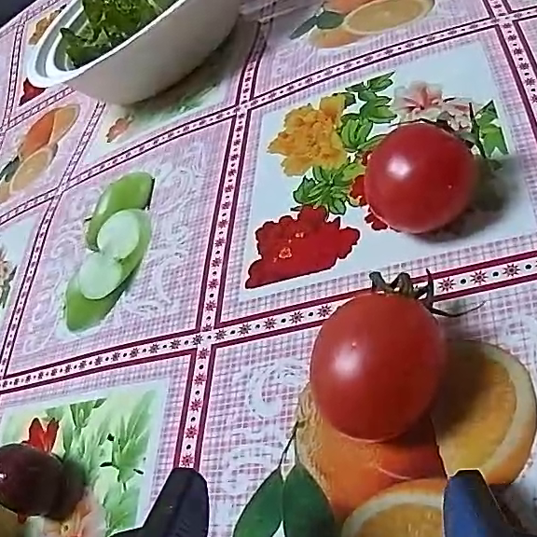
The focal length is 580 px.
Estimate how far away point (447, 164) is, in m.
0.151
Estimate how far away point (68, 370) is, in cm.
21.5
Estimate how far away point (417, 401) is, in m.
0.128
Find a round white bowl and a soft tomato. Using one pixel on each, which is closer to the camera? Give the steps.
Round white bowl: pixel (185, 34), depth ≈ 26.1 cm
Soft tomato: pixel (424, 170), depth ≈ 15.2 cm
Compare the depths: 15.2 < 26.1
Closer to the camera: soft tomato
